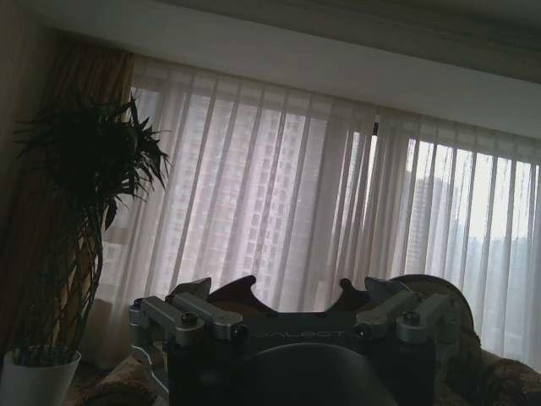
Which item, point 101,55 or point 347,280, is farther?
point 101,55

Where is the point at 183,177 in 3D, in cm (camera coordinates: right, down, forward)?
(-66.6, -22.4, 252.7)

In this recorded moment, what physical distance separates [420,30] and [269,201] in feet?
4.749

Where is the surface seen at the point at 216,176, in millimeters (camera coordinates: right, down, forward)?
(-418, -232, 2541)

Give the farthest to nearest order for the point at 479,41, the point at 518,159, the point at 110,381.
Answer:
the point at 518,159
the point at 479,41
the point at 110,381

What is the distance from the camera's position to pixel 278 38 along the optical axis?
6.139 ft

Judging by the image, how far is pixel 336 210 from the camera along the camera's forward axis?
8.498ft

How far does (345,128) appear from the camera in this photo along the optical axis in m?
2.672

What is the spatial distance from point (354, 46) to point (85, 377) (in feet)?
8.763

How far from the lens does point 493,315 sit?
259.2 centimetres

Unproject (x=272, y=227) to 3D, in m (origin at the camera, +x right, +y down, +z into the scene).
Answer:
(0.007, 0.160, 2.529)

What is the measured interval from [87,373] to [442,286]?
2.392 m

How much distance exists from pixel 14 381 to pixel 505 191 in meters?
3.455

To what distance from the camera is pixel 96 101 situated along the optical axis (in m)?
2.347

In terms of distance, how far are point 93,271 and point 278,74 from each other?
172.6cm

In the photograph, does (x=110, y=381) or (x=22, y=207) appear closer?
(x=110, y=381)

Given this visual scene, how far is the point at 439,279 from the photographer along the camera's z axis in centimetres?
193.9

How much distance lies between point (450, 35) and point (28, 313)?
103.11 inches

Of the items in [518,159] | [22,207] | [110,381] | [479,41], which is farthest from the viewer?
[518,159]

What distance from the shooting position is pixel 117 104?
1758 millimetres

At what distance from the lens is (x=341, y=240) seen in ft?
8.422

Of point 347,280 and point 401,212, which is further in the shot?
point 401,212

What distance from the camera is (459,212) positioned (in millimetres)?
2685
